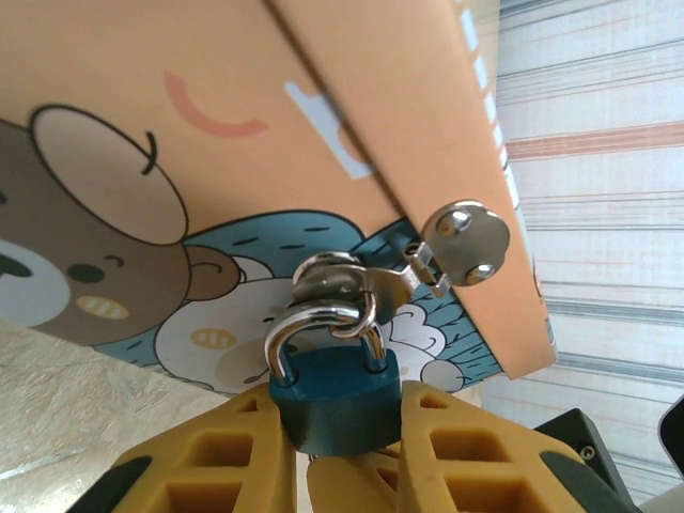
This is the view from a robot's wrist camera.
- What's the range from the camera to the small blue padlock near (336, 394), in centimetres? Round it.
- about 8 centimetres
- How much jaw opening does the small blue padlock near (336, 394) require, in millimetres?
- about 25 millimetres
